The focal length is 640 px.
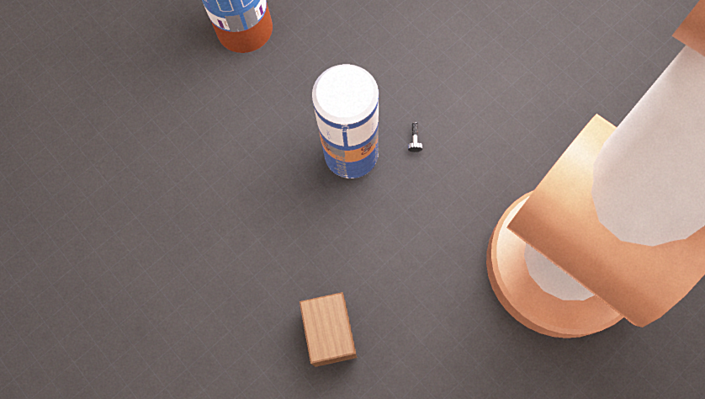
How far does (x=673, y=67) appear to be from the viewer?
33.7 cm

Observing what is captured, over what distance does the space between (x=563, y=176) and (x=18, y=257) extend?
505 mm

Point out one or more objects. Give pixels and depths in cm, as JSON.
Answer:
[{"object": "bolt", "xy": [415, 143], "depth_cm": 62.2}, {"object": "can", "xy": [347, 119], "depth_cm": 50.3}, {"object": "block", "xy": [327, 329], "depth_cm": 53.8}]

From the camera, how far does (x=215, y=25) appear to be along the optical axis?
64.2 centimetres

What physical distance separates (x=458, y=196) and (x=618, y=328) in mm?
185

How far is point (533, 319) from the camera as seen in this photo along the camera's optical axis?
0.55 meters

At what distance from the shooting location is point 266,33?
0.67m

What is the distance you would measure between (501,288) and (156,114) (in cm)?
38.2

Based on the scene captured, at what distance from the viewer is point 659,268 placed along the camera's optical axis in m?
0.40

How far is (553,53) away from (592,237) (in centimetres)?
30.9

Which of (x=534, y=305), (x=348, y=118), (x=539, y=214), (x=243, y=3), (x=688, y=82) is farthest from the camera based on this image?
(x=243, y=3)

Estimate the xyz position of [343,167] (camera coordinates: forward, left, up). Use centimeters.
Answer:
(59.6, 0.8, 3.0)

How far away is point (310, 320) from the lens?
54.1cm

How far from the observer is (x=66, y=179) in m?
0.64

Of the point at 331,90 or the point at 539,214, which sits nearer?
the point at 539,214

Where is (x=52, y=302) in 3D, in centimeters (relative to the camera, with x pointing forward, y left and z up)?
(60.2, 28.1, -9.6)

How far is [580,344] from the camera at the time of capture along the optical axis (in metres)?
0.57

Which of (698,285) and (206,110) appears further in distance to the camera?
(206,110)
